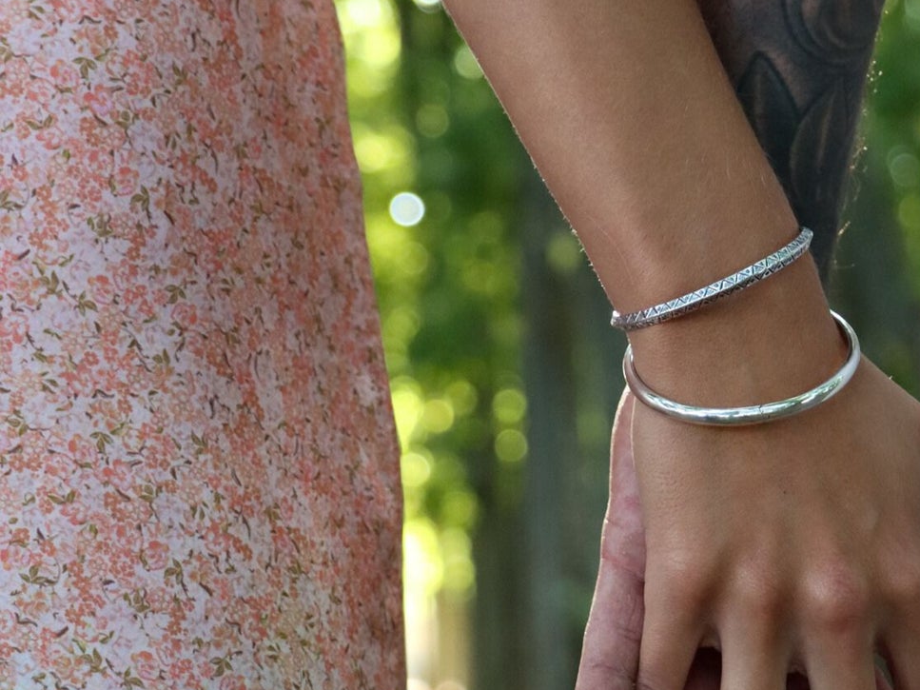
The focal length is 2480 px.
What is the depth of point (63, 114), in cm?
72.9
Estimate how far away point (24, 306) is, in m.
0.716
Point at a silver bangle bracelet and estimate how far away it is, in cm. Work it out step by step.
Position in the image: (745, 409)
Edges: (638, 398), (852, 373)
Apparent size = sqrt((852 - 638)**2 + (398 - 373)**2) = 215 px
Real size ~ 6.1 cm
Distance from the camera = focal length * real size / apparent size = 2480 * 6.1 / 215 = 70.4 cm
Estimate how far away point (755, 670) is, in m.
0.714
